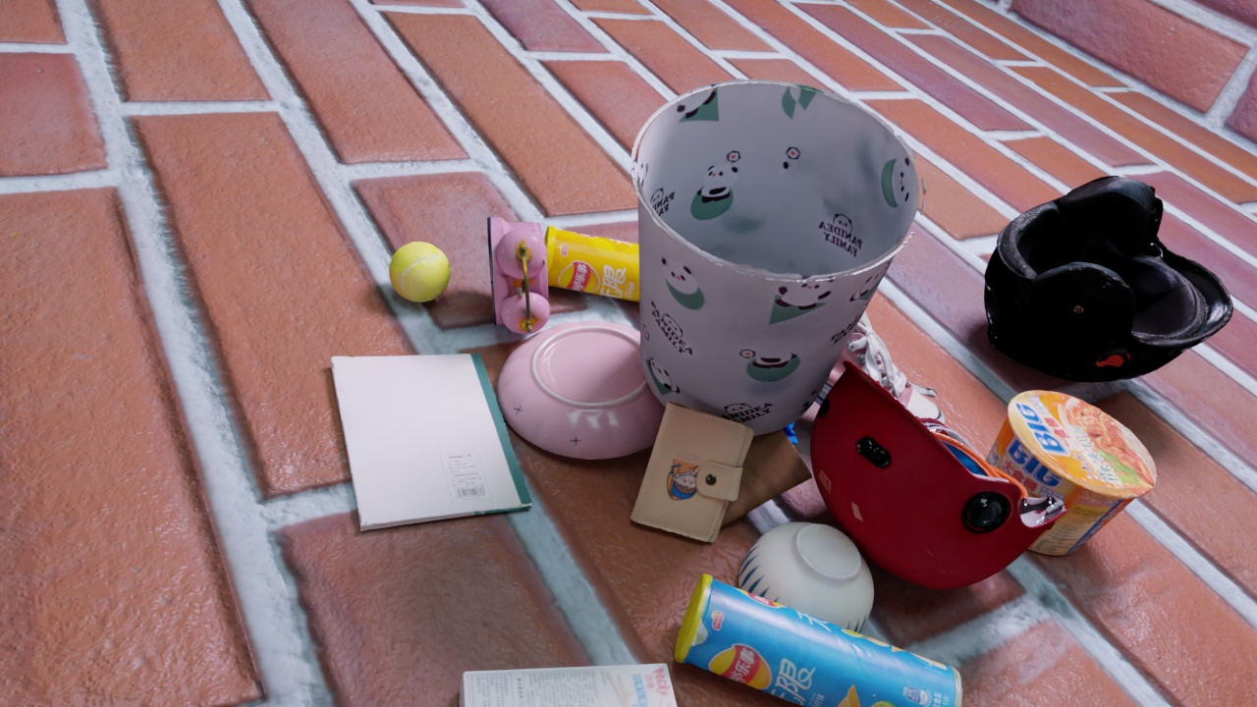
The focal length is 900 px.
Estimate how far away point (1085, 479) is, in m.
0.872
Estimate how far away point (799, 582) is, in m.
0.747
